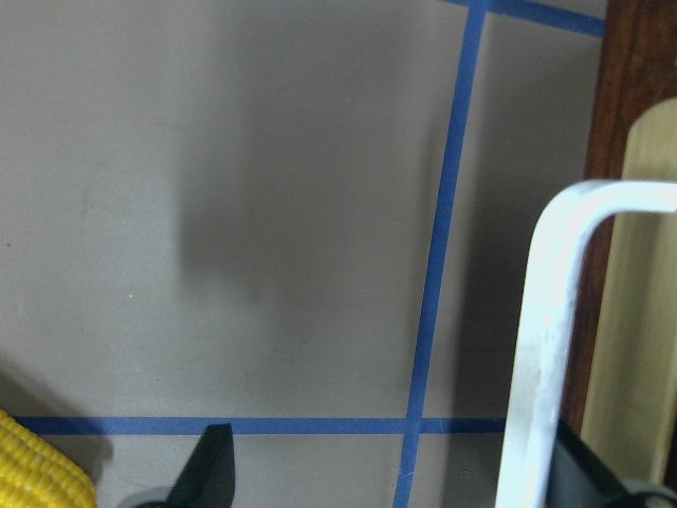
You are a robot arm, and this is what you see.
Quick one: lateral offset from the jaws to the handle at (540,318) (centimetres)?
Right: 4.0 cm
